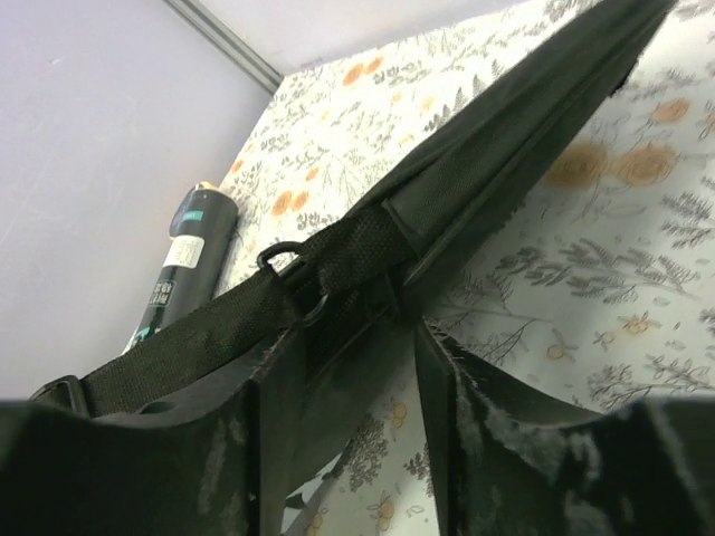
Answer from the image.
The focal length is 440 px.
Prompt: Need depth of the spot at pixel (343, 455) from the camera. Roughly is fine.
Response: Roughly 31 cm

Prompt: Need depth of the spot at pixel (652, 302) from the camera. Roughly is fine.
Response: Roughly 22 cm

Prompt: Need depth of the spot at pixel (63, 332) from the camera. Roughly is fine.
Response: Roughly 69 cm

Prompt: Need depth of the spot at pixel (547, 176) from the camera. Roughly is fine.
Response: Roughly 30 cm

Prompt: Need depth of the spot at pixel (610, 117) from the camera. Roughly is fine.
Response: Roughly 29 cm

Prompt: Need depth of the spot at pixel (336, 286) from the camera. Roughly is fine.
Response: Roughly 15 cm

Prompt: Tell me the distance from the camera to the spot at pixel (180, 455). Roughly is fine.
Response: Roughly 5 cm

